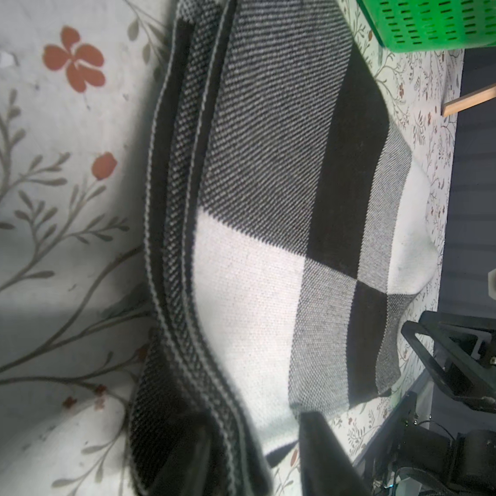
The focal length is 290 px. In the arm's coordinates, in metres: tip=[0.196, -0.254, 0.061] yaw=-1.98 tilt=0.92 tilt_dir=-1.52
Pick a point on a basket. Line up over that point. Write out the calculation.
Basket: pixel (409, 24)
Going straight down, the gripper lands at: (252, 425)
Gap right in the picture ~ 0.184 m
Gap up in the picture ~ 0.199 m
Picture right, in the arm's axes = (cos(yaw), sin(yaw)) = (cos(-1.98), sin(-1.98)) = (-0.398, -0.917)
Picture up, in the arm's axes = (-sin(yaw), cos(yaw)) = (0.917, -0.398)
Move = gap right * picture right + gap up * picture up = 0.184 * (-0.398, -0.917) + 0.199 * (0.917, -0.398) = (0.109, -0.248) m
Goal = tip + move = (0.196, -0.254) + (0.109, -0.248) = (0.305, -0.502) m
Length of the move = sqrt(0.109**2 + (-0.248)**2) = 0.271 m
Lined up before moving (within 0.02 m)? 0.271 >= 0.02, so no
